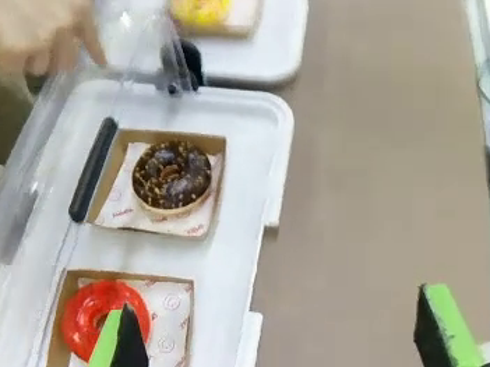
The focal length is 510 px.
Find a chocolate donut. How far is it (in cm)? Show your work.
Position in the image: (172, 175)
Edges: (133, 174), (211, 174)
Span in pixels = 211 - 133 = 78 px
True span ≈ 9.0 cm
Depth = focal length · true span / span in pixels = 510 · 9.0 / 78 = 58.8 cm
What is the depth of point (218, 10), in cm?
72.0
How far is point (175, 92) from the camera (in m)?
0.638
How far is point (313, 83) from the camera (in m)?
0.673
